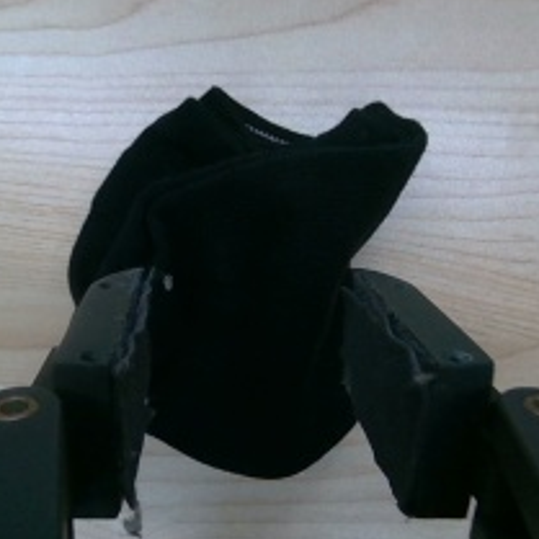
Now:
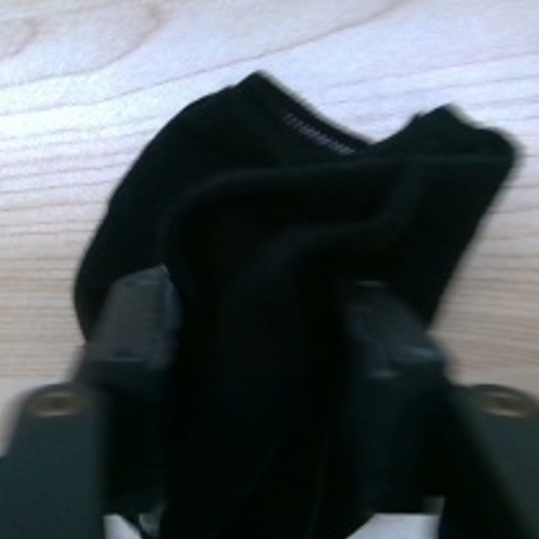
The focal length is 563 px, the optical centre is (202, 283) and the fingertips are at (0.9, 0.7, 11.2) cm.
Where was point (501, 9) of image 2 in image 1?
[432, 29]
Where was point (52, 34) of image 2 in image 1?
out of view
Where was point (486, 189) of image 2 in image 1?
[402, 174]
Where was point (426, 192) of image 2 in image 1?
[355, 179]
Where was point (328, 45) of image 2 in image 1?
[292, 37]
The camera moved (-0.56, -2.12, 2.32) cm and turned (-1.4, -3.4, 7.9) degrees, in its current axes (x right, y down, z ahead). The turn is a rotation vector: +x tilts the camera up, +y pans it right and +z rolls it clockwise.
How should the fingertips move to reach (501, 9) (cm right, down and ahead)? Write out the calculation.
In image 1: (432, 29)
Lens distortion: small
Without the rotation = (432, 29) rotated by (1.4, 3.4, -7.9) degrees = (435, -27)
Shift in x = 435 − 501 = -66 px
Pixels from centre = 435 − 202 = 233 px
Depth = (focal length × move right − pixels from centre × move ahead) / shift = (563 × (-0.56) − 233 × 2.32) / (-66) = (-315.28 − 540.56) / (-66) = -855.84 / (-66) = 13.0 cm
Right of the camera = (x − centre x) × depth / focal length = (501 − 202) × 13.0 / 563 = 6.9 cm
Down from the camera = (y − centre y) × depth / focal length = (9 − 283) × 13.0 / 563 = -6.3 cm
Offset = (right, down, depth) − fingertips = (6.9, -6.3, 13.0) − (0.9, 0.7, 11.2) = (6.0, -7.0, 1.8) cm
Is that point where the fingertips would close? no
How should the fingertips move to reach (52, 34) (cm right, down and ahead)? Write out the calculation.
In image 1: out of view, so can't triangulate
Depth ≈ 14.7 cm
Right of the camera = (x − centre x) × depth / focal length = (52 − 202) × 14.7 / 563 = -3.9 cm
Down from the camera = (y − centre y) × depth / focal length = (34 − 283) × 14.7 / 563 = -6.5 cm
Offset = (right, down, depth) − fingertips = (-3.9, -6.5, 14.7) − (0.9, 0.7, 11.2) = (-4.8, -7.2, 3.5) cm
Is that point where the fingertips would close? no
